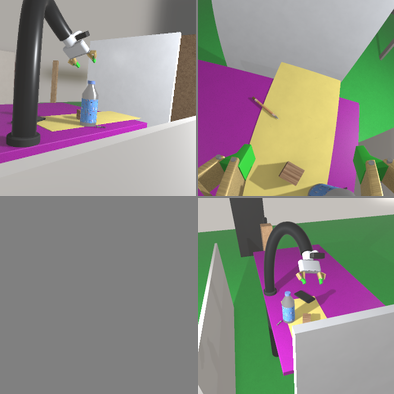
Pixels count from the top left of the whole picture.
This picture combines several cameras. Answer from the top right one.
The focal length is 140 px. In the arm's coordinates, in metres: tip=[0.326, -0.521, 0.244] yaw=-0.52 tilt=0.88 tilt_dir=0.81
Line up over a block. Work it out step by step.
Block: pixel (291, 173)
Spot straight below the gripper: (283, 163)
Error right in the image: about 0.017 m
Error up in the image: about -0.025 m
Image right, in the arm's axes = (cos(yaw), sin(yaw)) = (cos(-0.52), sin(-0.52)) = (0.868, -0.497)
Image up, in the arm's axes = (-sin(yaw), cos(yaw)) = (0.497, 0.868)
Move = error right * image right + error up * image up = 0.017 * (0.868, -0.497) + (-0.025) * (0.497, 0.868) = (0.002, -0.030) m
Goal = tip + move = (0.326, -0.521) + (0.002, -0.030) = (0.328, -0.551) m
Distance to move = sqrt(0.002^2 + (-0.030)^2) = 0.030 m
Already lined up (within 0.02 m)? 0.030 >= 0.02, so no
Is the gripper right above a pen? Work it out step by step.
Pen: pixel (264, 107)
Spot straight below the gripper: (283, 163)
Error right in the image: about -0.063 m
Error up in the image: about 0.147 m
Image right, in the arm's axes = (cos(yaw), sin(yaw)) = (cos(-0.52), sin(-0.52)) = (0.868, -0.497)
Image up, in the arm's axes = (-sin(yaw), cos(yaw)) = (0.497, 0.868)
Move = error right * image right + error up * image up = -0.063 * (0.868, -0.497) + 0.147 * (0.497, 0.868) = (0.018, 0.159) m
Goal = tip + move = (0.326, -0.521) + (0.018, 0.159) = (0.344, -0.362) m
Distance to move = sqrt(0.018^2 + 0.159^2) = 0.160 m
Lined up (within 0.02 m)? 0.160 >= 0.02, so no
